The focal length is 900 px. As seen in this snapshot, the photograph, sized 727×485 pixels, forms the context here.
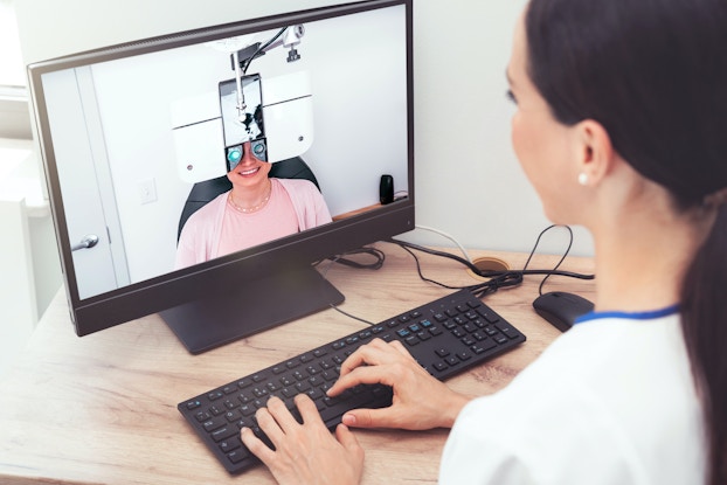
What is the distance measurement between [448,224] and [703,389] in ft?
2.88

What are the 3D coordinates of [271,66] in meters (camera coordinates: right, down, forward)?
(-0.12, -0.24, 1.22)

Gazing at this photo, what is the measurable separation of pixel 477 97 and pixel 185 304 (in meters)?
0.57

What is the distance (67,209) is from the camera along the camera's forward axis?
1140 mm

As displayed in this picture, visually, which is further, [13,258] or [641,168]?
[13,258]

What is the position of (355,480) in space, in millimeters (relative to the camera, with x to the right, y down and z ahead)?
(-9, 274, 1038)

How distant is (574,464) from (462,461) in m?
0.12

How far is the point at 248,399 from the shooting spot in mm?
1160

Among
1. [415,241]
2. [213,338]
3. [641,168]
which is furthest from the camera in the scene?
[415,241]

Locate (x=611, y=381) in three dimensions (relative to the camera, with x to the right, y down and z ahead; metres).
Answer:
(0.20, 0.11, 0.72)

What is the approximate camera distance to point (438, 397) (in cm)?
113

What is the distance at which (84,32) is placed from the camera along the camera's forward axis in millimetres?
1393

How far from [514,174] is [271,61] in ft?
1.67

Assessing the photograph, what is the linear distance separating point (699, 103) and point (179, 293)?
0.81m

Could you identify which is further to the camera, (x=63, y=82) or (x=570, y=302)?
(x=570, y=302)

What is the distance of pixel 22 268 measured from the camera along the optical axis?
163 cm

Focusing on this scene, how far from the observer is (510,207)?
5.11 feet

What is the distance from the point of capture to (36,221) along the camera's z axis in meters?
1.69

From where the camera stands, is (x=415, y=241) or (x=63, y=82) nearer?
(x=63, y=82)

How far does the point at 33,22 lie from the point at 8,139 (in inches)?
17.7

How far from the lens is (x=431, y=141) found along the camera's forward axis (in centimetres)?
151

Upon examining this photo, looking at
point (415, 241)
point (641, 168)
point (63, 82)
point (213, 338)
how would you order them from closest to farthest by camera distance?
point (641, 168) < point (63, 82) < point (213, 338) < point (415, 241)

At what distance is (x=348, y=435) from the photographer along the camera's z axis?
1098mm
